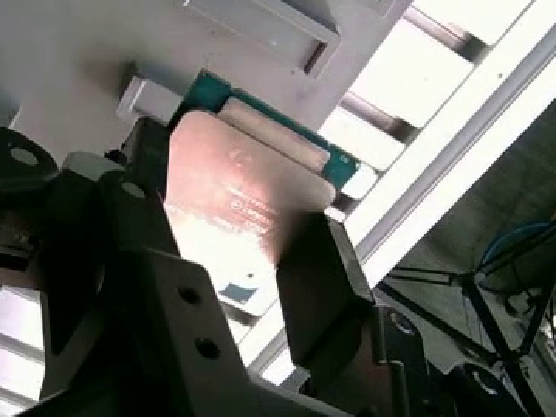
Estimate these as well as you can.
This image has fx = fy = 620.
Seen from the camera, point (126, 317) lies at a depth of 8 centimetres.
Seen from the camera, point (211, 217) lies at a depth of 15 centimetres.
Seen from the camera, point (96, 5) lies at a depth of 22 centimetres.
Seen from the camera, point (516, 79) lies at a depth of 26 centimetres.
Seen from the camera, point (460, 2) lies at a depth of 24 centimetres.
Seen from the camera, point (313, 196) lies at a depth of 15 centimetres.
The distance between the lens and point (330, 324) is 13 centimetres.
